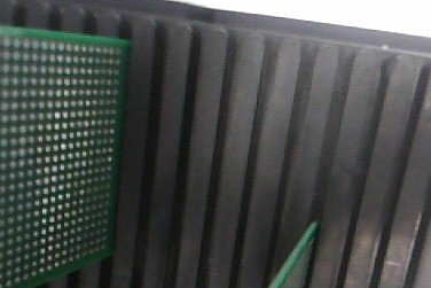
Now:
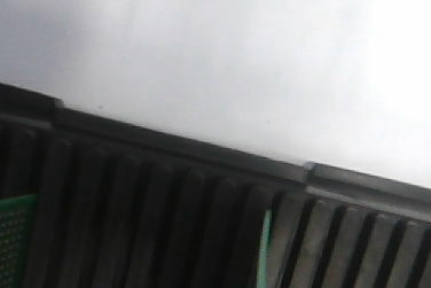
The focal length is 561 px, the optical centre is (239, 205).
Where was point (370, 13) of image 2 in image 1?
out of view
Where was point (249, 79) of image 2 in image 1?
out of view
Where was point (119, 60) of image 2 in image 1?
out of view
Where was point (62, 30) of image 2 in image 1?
out of view
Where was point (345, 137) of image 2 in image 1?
out of view
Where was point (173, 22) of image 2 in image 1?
out of view
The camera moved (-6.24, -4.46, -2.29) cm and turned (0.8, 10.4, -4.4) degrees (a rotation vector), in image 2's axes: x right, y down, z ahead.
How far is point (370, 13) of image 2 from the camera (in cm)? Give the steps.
In image 1: out of view, so can't triangulate
Depth by eye ≈ 19.2 cm
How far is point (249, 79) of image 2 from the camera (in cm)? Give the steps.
In image 1: out of view, so can't triangulate
Depth by eye ≈ 19.2 cm
